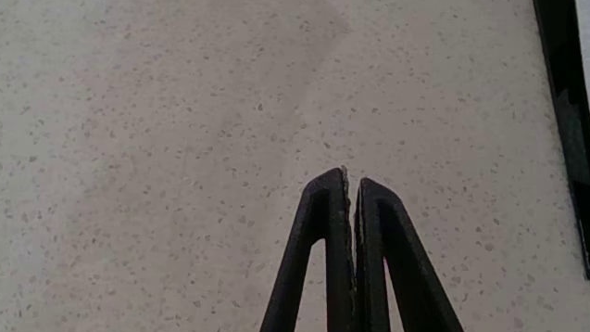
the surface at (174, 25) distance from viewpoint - 0.37m.
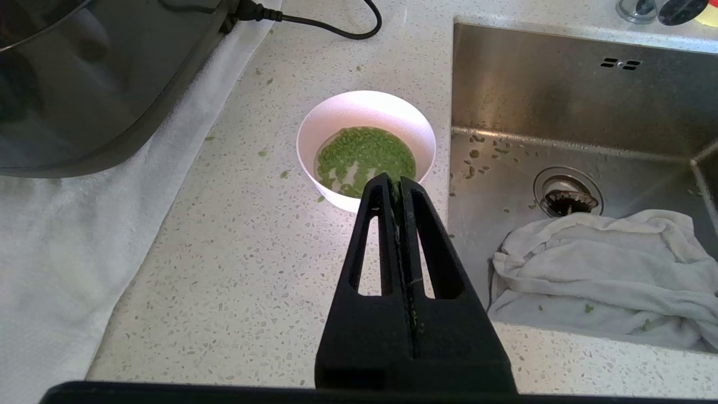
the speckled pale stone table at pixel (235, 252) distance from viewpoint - 0.31m.
